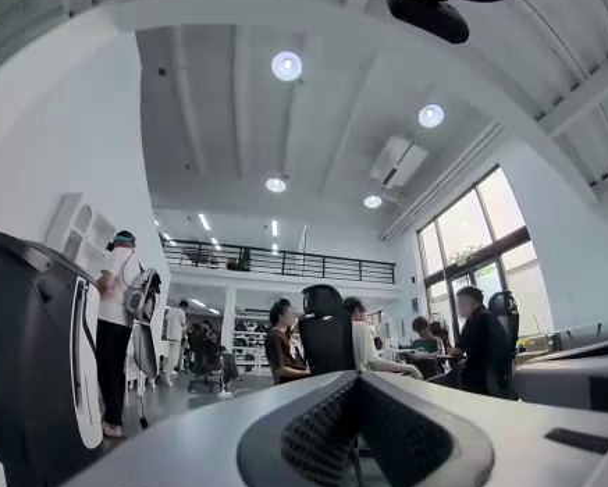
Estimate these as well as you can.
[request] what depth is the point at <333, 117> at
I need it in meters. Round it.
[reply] 5.27 m
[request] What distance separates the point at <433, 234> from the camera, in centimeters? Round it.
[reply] 581 cm
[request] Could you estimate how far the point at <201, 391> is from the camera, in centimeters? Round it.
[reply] 295 cm
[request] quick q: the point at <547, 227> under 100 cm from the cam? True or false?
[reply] False
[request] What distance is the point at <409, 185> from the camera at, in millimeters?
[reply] 6270 mm
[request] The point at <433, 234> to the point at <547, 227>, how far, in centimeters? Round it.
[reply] 374 cm
